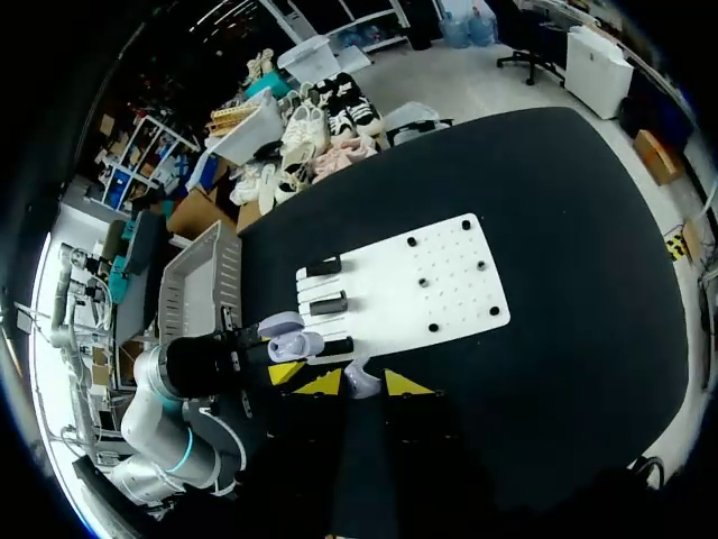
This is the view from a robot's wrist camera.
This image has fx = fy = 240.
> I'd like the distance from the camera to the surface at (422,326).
Approximately 0.296 metres.
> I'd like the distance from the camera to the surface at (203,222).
Approximately 1.306 metres.
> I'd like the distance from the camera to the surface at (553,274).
Approximately 0.243 metres.
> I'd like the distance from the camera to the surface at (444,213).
Approximately 0.324 metres.
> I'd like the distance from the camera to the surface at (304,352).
Approximately 0.190 metres.
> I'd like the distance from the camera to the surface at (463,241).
Approximately 0.298 metres.
